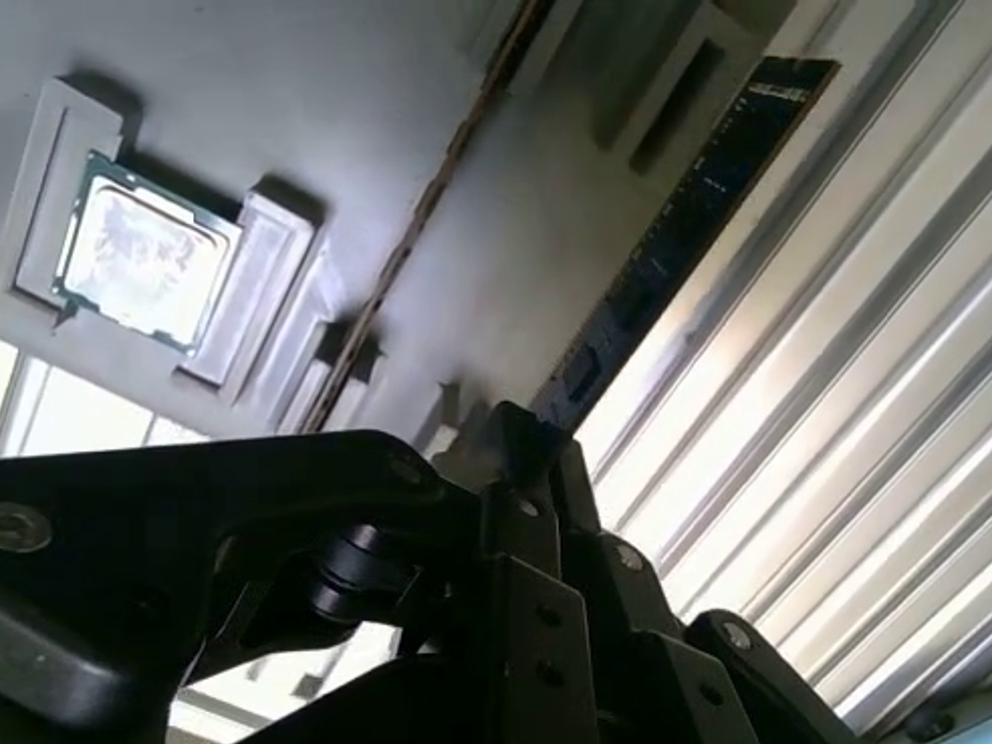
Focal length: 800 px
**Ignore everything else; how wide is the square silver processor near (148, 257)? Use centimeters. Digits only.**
3.7

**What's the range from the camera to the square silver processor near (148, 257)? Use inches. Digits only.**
7.5

